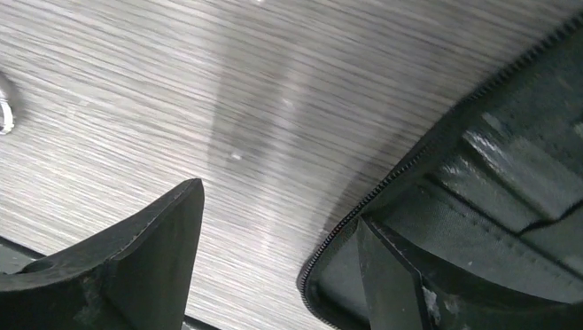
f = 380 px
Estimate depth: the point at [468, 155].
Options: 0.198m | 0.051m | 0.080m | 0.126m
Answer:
0.126m
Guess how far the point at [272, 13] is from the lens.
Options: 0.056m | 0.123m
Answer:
0.123m
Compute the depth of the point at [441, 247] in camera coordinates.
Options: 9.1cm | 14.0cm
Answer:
14.0cm
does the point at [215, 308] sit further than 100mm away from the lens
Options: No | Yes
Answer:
Yes
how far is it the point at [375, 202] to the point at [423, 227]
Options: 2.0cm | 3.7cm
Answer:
2.0cm
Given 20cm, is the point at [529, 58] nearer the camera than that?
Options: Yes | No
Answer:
Yes
